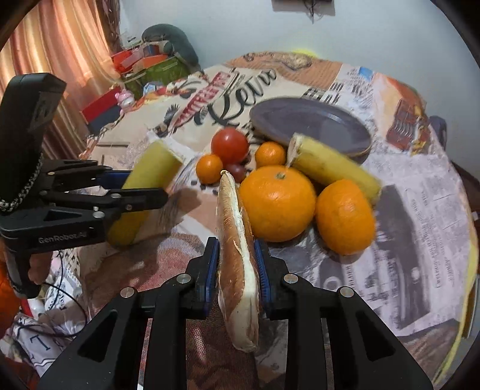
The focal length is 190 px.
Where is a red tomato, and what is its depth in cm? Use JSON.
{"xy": [229, 145], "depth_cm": 20.8}
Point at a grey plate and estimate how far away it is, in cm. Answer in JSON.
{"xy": [275, 118], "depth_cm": 27.1}
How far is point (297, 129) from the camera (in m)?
0.253
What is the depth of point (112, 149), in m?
0.340
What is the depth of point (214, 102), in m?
0.322
